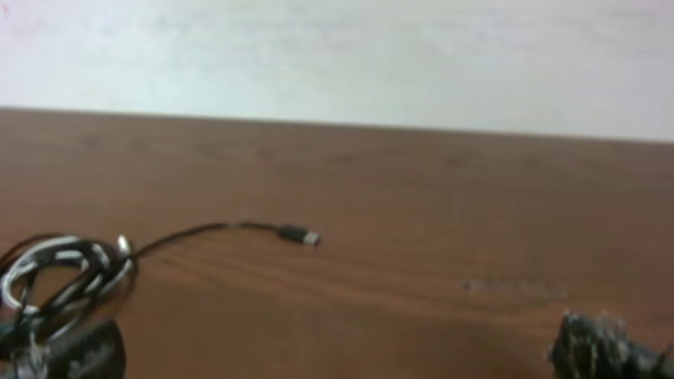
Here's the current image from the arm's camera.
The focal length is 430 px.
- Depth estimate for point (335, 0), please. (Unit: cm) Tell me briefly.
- Looks like 56 cm.
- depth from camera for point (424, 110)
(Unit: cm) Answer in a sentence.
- Its depth is about 60 cm.
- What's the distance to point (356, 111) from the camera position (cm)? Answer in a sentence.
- That's 63 cm.
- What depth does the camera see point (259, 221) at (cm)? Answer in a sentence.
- It's about 44 cm away.
